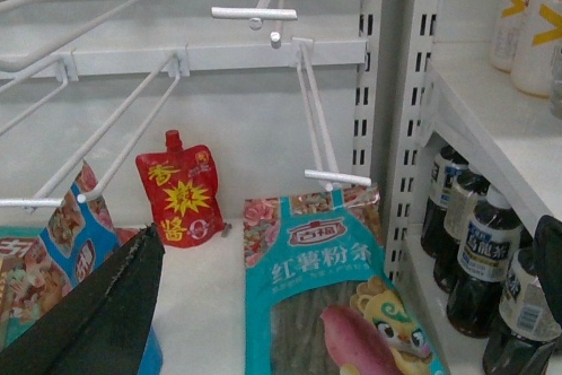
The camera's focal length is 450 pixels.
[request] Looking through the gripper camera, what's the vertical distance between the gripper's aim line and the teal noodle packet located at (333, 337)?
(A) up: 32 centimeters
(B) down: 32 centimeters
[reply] B
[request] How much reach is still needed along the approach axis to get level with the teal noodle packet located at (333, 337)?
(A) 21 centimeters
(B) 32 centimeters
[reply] A
